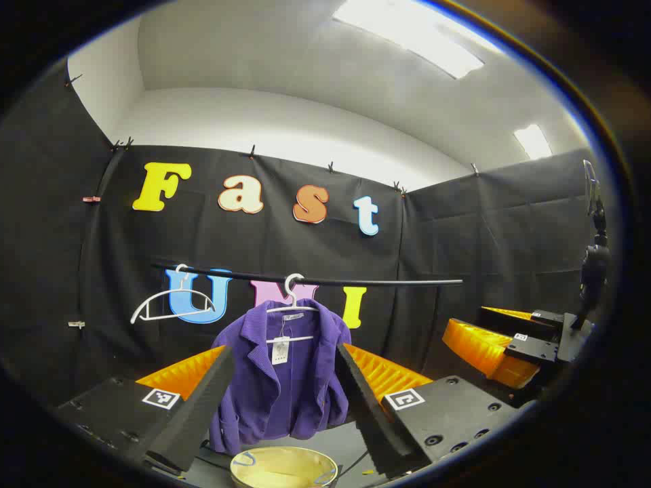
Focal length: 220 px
1. Give a pixel on a purple jacket, and its distance along the optical axis in centimetres.
(287, 379), 50 cm
2. Camera distance of the point at (396, 220) in centimetres? A rough figure will do. Number only.
137
